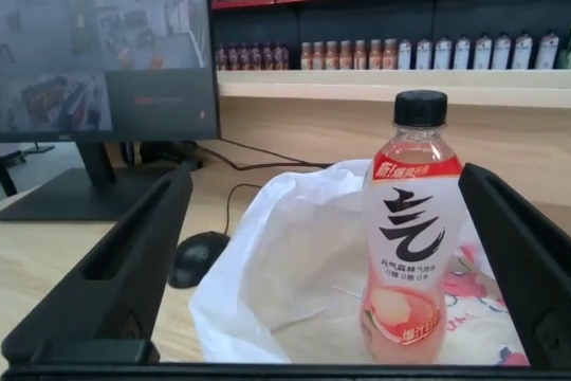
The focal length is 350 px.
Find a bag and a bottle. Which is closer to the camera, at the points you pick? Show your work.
Bag: at (282, 276), depth ≈ 33.3 cm
Bottle: at (410, 264), depth ≈ 21.8 cm
Compare the depths: 21.8 < 33.3
Answer: bottle
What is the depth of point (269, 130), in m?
0.616
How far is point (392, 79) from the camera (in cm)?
44.2
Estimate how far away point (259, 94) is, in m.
0.485
